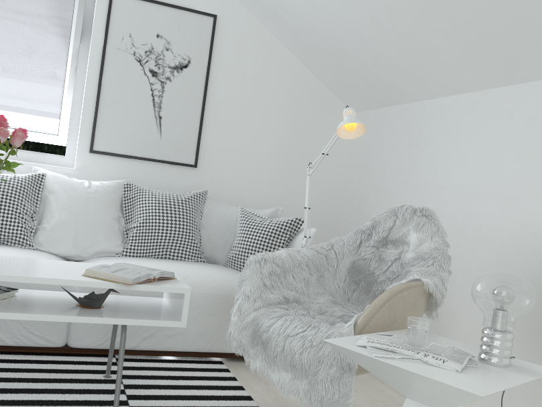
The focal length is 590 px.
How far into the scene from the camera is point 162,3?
4.00 m

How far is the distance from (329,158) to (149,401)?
98.8 inches

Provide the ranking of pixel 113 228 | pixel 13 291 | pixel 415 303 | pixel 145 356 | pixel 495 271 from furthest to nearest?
pixel 113 228 → pixel 145 356 → pixel 13 291 → pixel 415 303 → pixel 495 271

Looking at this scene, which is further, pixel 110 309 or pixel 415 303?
pixel 110 309

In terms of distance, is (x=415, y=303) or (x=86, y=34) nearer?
(x=415, y=303)

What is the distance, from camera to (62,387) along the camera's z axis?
2.53 meters

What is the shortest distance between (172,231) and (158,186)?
0.66 meters

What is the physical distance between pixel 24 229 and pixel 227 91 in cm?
169

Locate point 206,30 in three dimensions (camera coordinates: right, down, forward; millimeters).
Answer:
(-448, -1196, 4119)

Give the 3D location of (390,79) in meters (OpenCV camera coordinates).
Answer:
(0.75, -0.77, 3.70)

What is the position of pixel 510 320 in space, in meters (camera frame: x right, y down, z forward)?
(0.70, 0.34, 1.74)

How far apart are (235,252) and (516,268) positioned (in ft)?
5.10

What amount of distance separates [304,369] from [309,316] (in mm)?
215

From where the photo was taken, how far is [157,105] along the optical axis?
4.04m

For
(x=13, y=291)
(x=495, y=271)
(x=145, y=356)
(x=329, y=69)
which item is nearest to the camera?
(x=495, y=271)

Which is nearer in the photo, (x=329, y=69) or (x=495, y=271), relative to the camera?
(x=495, y=271)

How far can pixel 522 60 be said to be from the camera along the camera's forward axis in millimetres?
2720

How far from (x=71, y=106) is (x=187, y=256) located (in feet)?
4.93

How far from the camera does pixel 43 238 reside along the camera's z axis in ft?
10.9

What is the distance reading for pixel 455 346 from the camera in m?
1.94

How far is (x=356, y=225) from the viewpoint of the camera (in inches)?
168

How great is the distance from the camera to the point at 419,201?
11.7 feet

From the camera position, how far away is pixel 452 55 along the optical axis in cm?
305
